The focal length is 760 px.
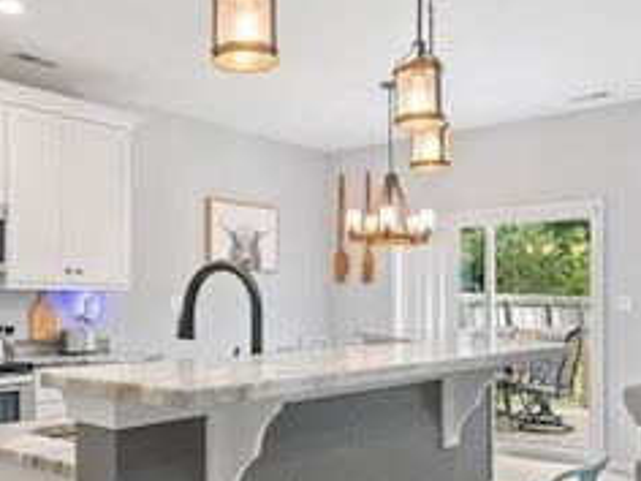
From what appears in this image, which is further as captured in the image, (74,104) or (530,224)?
(530,224)

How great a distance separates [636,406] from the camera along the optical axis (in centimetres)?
319

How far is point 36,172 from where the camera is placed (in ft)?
15.1

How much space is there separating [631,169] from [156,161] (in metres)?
3.51

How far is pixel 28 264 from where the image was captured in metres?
4.51

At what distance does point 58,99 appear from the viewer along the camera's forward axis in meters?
4.72

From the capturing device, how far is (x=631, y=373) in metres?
5.62

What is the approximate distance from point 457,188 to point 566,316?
4.56 ft

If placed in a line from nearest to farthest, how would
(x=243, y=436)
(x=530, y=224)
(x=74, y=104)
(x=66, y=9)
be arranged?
(x=243, y=436) → (x=66, y=9) → (x=74, y=104) → (x=530, y=224)

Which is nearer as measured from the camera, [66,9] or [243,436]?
[243,436]

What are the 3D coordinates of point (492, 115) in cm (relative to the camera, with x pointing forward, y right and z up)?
(617, 133, 95)

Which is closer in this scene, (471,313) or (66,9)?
(66,9)

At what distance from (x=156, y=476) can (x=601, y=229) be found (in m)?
5.13

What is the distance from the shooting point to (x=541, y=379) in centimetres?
653

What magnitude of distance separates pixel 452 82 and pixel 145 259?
2517 millimetres

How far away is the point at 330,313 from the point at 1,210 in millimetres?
3666

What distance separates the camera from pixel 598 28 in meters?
4.29

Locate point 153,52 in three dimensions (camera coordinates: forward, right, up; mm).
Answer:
(4506, -982, 1069)

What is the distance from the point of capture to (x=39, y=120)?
4.64 meters

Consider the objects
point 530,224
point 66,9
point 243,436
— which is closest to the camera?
point 243,436

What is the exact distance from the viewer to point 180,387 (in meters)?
1.15

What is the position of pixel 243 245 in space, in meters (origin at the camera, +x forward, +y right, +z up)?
(6.39, -0.66, -0.07)

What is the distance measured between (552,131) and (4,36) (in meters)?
4.06
